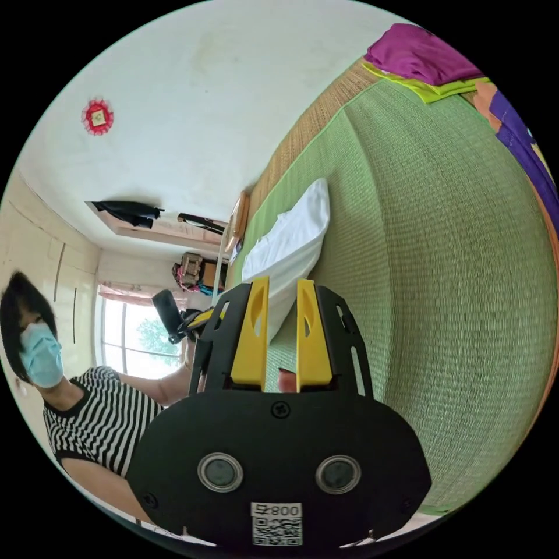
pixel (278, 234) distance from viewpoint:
50 centimetres
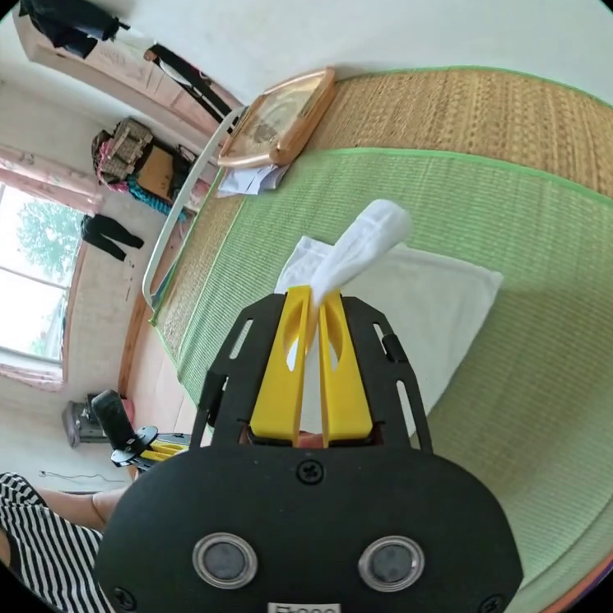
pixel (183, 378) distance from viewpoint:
60 centimetres
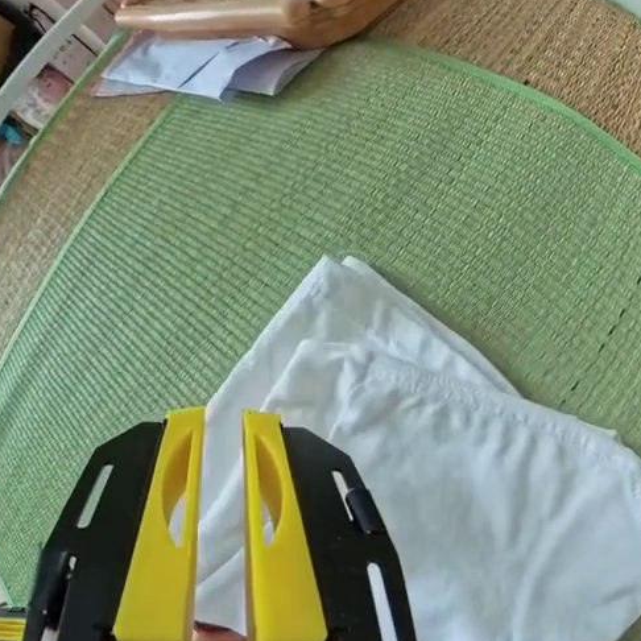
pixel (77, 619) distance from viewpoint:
4 centimetres
